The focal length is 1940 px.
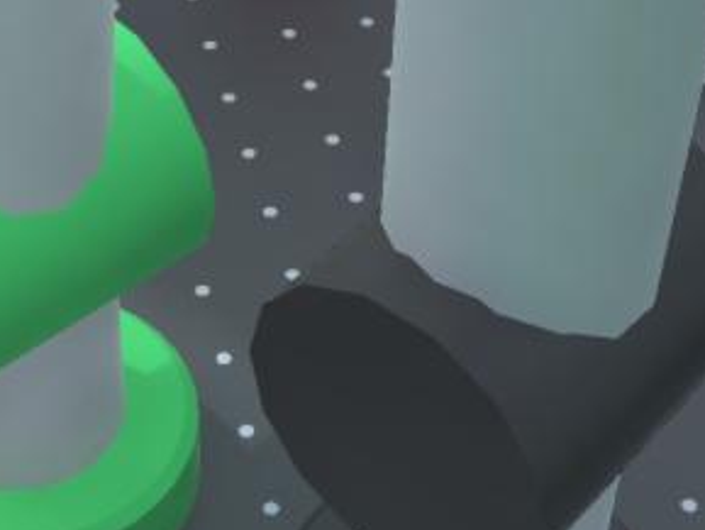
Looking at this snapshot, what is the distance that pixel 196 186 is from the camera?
0.553 meters

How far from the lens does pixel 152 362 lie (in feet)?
2.105

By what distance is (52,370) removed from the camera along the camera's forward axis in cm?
56.9

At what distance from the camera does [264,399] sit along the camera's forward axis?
494mm

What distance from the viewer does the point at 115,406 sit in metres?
0.609

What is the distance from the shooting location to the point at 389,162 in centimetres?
44.9

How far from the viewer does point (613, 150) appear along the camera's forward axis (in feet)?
1.330

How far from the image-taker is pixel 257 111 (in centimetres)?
78.4

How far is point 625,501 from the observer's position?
652 mm
